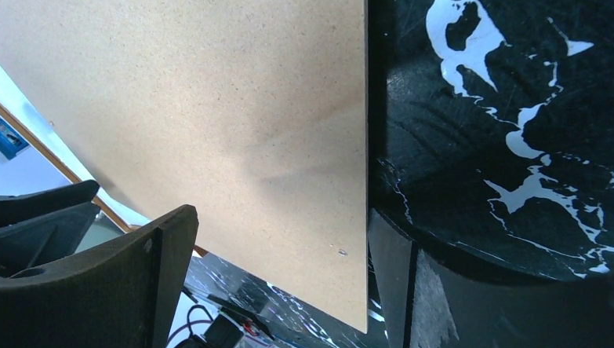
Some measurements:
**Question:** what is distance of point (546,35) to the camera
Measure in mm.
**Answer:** 72mm

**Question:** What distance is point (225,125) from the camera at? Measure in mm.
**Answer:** 156mm

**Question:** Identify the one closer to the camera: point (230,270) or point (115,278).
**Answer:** point (115,278)

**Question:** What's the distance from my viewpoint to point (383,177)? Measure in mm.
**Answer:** 133mm

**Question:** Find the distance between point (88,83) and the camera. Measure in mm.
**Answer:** 209mm

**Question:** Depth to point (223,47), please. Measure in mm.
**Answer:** 123mm

